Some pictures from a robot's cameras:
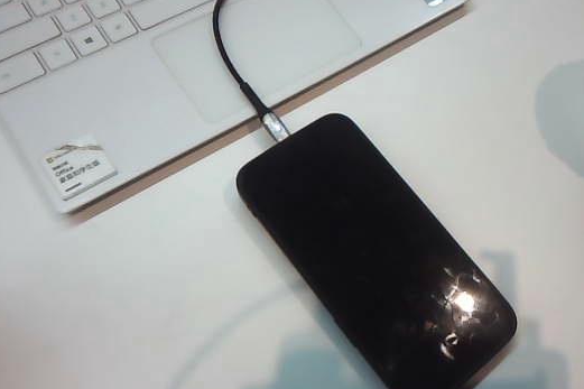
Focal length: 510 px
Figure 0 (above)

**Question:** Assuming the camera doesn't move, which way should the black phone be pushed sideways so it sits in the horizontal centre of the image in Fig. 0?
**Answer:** left

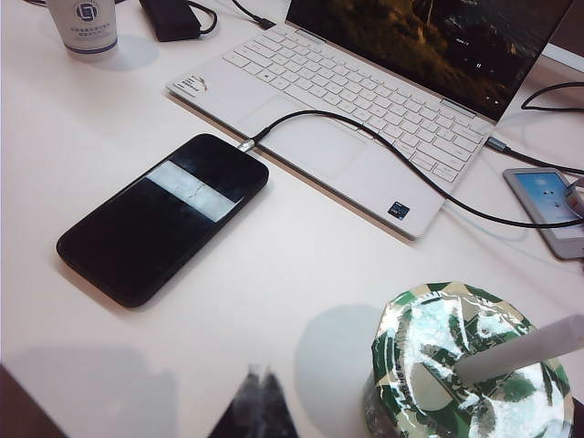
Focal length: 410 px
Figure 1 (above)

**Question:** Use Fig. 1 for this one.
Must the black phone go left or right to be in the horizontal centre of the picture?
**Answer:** right

